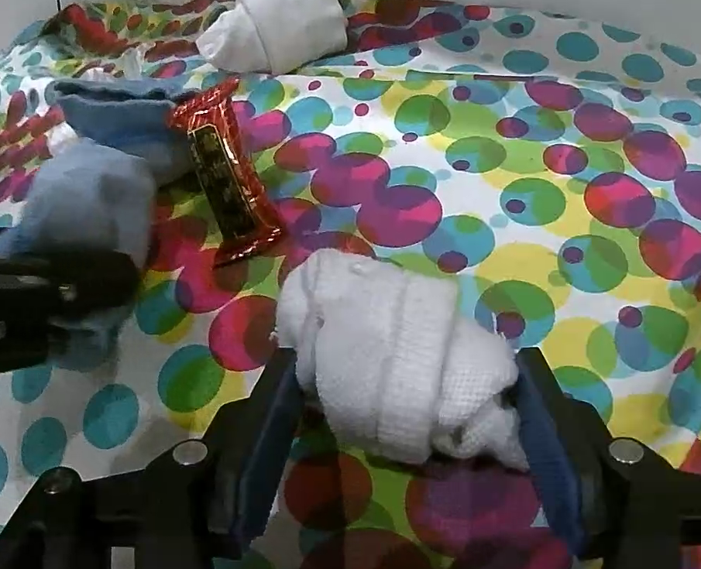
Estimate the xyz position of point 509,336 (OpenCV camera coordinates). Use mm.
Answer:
(46, 16, 135)

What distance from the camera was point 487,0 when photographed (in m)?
0.245

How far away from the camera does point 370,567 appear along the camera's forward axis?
0.347 ft

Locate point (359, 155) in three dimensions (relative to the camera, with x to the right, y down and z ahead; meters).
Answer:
(0.003, -0.054, 0.194)

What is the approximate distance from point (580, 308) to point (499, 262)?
31mm

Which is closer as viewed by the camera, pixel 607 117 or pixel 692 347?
pixel 692 347

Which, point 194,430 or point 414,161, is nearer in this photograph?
point 194,430

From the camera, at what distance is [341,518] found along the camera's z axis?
0.377ft

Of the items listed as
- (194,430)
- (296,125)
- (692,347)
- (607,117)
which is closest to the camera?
(692,347)

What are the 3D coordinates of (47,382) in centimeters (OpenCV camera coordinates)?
(-11.9, 4.1, 15.8)

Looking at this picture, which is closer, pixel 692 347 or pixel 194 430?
pixel 692 347

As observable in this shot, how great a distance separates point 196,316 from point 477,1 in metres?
0.243

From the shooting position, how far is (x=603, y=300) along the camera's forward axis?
0.134 m

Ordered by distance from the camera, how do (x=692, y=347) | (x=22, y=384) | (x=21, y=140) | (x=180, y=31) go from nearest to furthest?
(x=692, y=347) < (x=22, y=384) < (x=21, y=140) < (x=180, y=31)

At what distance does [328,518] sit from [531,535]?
0.171ft

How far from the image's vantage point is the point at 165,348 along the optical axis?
15.7 centimetres

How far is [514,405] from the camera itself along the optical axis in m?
0.102

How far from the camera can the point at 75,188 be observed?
13.7cm

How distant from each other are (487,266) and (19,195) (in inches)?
10.57

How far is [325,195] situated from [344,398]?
10.3cm

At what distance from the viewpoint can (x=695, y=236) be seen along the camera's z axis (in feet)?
0.452

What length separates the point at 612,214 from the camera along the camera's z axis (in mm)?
152

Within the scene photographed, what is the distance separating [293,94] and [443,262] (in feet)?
0.405
